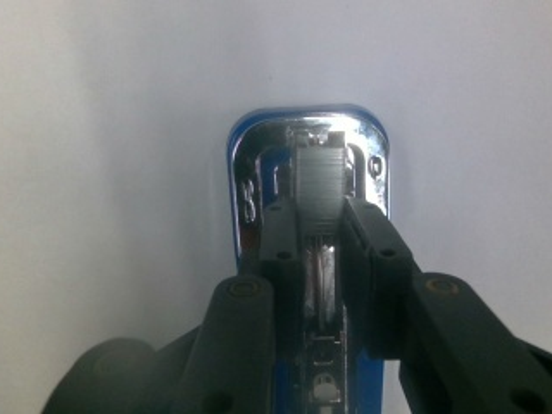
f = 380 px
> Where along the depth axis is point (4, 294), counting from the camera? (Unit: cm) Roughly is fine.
15 cm
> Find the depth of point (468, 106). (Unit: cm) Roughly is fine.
14 cm
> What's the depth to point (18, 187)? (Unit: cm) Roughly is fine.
14 cm
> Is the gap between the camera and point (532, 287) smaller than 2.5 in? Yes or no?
No
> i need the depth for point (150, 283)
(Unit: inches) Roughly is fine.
6 in
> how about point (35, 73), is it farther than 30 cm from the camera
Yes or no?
No
